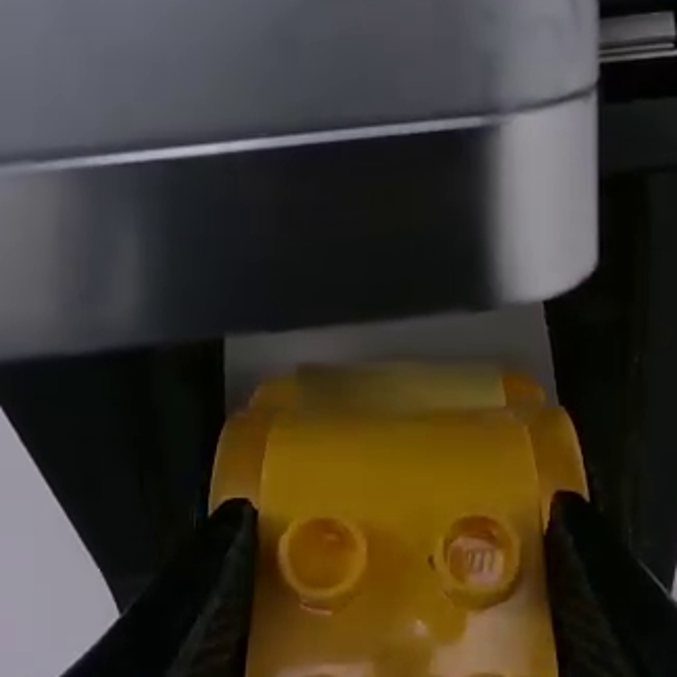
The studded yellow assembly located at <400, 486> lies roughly 8 mm from the fingertips.
